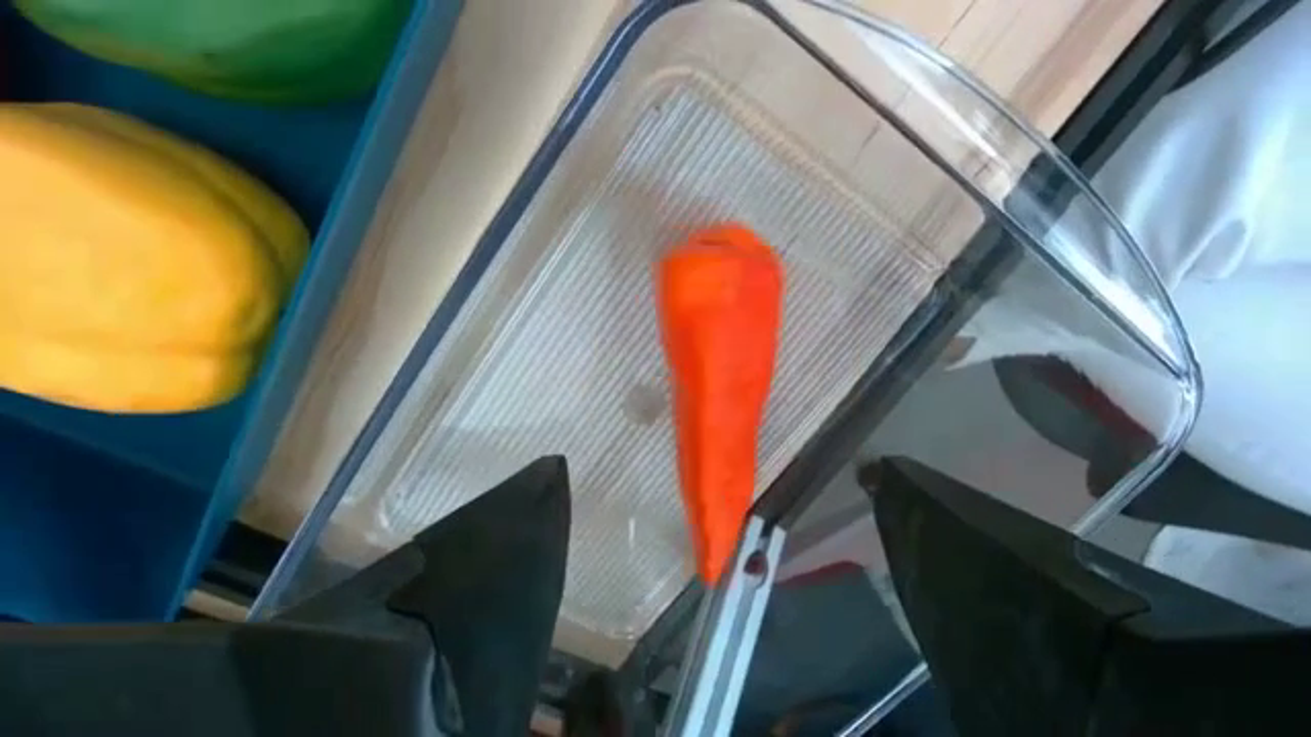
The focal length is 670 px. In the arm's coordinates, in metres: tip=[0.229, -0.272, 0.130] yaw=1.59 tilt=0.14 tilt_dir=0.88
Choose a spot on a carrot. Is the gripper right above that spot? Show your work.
Carrot: at (722, 273)
Going straight down, the gripper lands at: (649, 261)
Gap right in the picture: about 0.017 m
Gap up in the picture: about 0.009 m
Picture right, in the arm's axes = (cos(yaw), sin(yaw)) = (cos(1.59), sin(1.59)) = (-0.019, 1.000)
Picture up, in the arm's axes = (-sin(yaw), cos(yaw)) = (-1.000, -0.019)
Move = gap right * picture right + gap up * picture up = 0.017 * (-0.019, 1.000) + 0.009 * (-1.000, -0.019) = (-0.009, 0.017) m
Goal = tip + move = (0.229, -0.272) + (-0.009, 0.017) = (0.220, -0.255) m
Length of the move = sqrt((-0.009)^2 + 0.017^2) = 0.019 m
Lined up (within 0.02 m)? 0.019 < 0.02, so yes
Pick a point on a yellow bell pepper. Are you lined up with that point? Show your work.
Yellow bell pepper: at (152, 244)
Going straight down, the gripper lands at: (649, 261)
Gap right in the picture: about -0.124 m
Gap up in the picture: about 0.027 m
Picture right, in the arm's axes = (cos(yaw), sin(yaw)) = (cos(1.59), sin(1.59)) = (-0.019, 1.000)
Picture up, in the arm's axes = (-sin(yaw), cos(yaw)) = (-1.000, -0.019)
Move = gap right * picture right + gap up * picture up = -0.124 * (-0.019, 1.000) + 0.027 * (-1.000, -0.019) = (-0.025, -0.125) m
Goal = tip + move = (0.229, -0.272) + (-0.025, -0.125) = (0.204, -0.397) m
Length of the move = sqrt((-0.025)^2 + (-0.125)^2) = 0.127 m
Lined up (within 0.02 m)? 0.127 >= 0.02, so no
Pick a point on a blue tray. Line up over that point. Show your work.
Blue tray: at (125, 488)
Going straight down, the gripper lands at: (649, 261)
Gap right in the picture: about -0.197 m
Gap up in the picture: about -0.075 m
Picture right, in the arm's axes = (cos(yaw), sin(yaw)) = (cos(1.59), sin(1.59)) = (-0.019, 1.000)
Picture up, in the arm's axes = (-sin(yaw), cos(yaw)) = (-1.000, -0.019)
Move = gap right * picture right + gap up * picture up = -0.197 * (-0.019, 1.000) + (-0.075) * (-1.000, -0.019) = (0.079, -0.196) m
Goal = tip + move = (0.229, -0.272) + (0.079, -0.196) = (0.308, -0.468) m
Length of the move = sqrt(0.079^2 + (-0.196)^2) = 0.211 m
Lined up before the move (within 0.02 m)? 0.211 >= 0.02, so no
